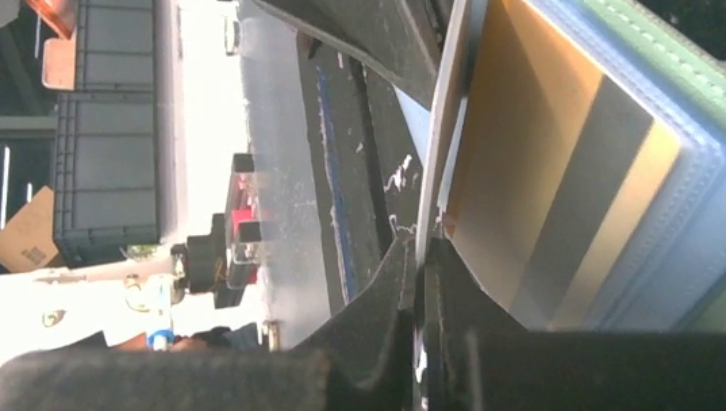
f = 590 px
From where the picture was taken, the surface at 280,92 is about 63 centimeters away.
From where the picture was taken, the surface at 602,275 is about 12 centimeters away.
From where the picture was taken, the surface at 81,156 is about 235 centimeters away.
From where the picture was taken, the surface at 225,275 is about 109 centimeters away.
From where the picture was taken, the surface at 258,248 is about 87 centimeters away.
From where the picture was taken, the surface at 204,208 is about 238 centimeters away.
